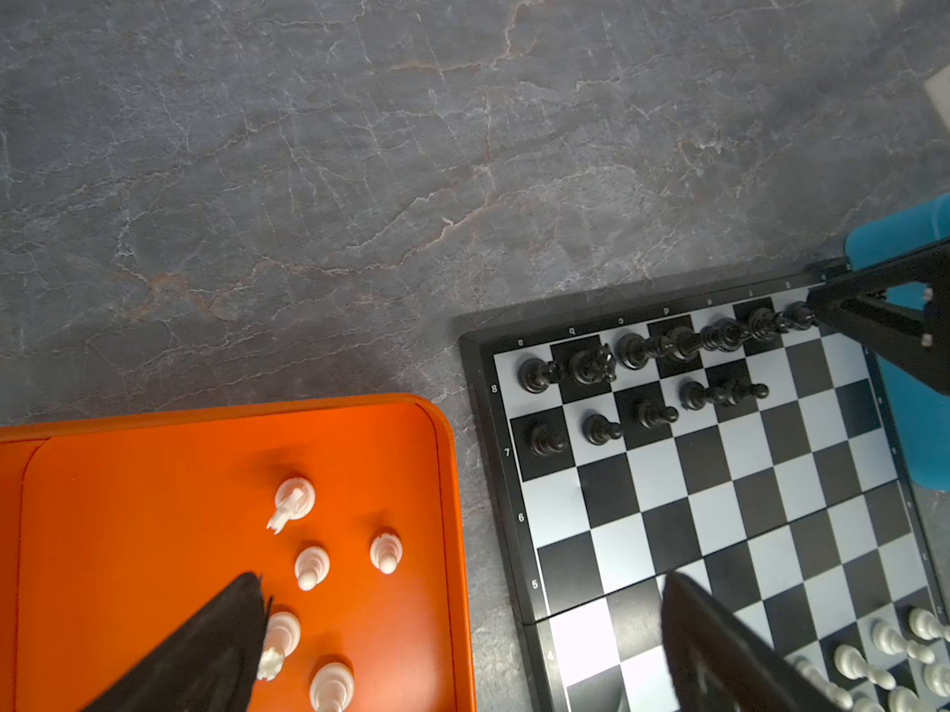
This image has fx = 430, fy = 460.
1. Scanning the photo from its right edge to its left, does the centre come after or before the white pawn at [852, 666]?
After
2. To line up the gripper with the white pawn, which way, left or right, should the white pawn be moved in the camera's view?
Left
